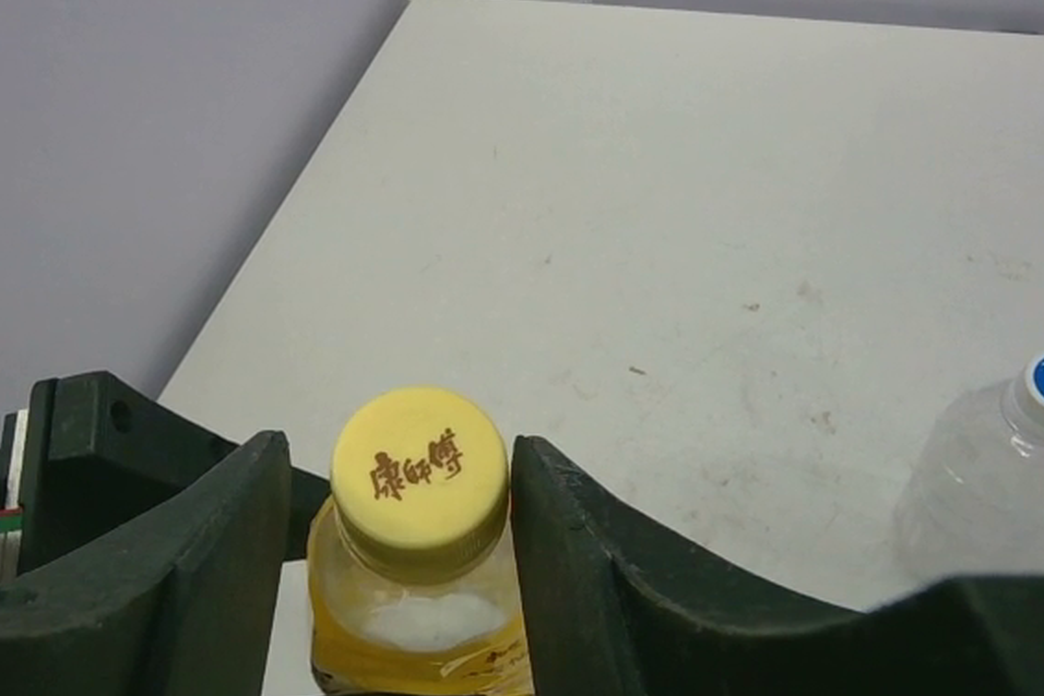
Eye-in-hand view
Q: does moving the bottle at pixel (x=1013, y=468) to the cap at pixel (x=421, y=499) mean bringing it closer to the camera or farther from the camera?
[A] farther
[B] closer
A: B
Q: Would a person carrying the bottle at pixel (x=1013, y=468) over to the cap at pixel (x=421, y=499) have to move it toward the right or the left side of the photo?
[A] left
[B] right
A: A
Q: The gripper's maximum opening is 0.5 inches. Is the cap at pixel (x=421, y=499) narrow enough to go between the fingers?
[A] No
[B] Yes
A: A
